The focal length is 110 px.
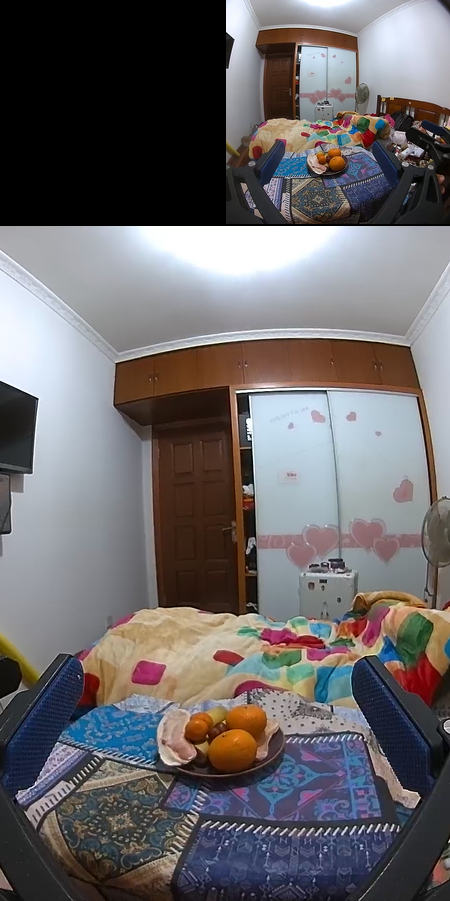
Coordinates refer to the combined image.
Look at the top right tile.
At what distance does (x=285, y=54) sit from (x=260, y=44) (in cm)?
84.4

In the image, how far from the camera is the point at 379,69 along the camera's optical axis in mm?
1813

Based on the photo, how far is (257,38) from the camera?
4.743 ft

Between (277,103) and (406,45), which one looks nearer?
(406,45)

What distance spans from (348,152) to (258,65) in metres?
2.832

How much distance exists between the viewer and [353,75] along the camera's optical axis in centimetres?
247.7

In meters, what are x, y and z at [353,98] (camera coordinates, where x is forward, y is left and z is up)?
(2.562, -0.370, 0.329)

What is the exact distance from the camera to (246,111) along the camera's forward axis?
4.728 feet

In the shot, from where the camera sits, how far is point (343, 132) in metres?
0.959

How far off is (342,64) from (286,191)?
252.7 centimetres

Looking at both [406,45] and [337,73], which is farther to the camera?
[337,73]

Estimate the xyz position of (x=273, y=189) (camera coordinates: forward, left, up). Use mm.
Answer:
(251, 221, -280)

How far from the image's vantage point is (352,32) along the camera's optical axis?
2219 millimetres

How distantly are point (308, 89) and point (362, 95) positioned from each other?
113.8 cm

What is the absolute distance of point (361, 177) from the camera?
0.370 meters

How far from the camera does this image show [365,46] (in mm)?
2098

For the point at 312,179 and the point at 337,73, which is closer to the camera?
the point at 312,179

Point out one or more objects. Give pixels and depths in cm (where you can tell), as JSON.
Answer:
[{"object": "fan", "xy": [361, 95], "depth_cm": 205.1}, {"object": "dark red fruit", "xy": [328, 159], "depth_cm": 42.7}, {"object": "colourful blanket", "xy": [328, 132], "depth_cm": 95.1}, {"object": "yellow fruit", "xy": [320, 152]}, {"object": "pink shell", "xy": [314, 163], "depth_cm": 39.4}, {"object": "dark plate", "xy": [344, 165], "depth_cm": 40.4}]
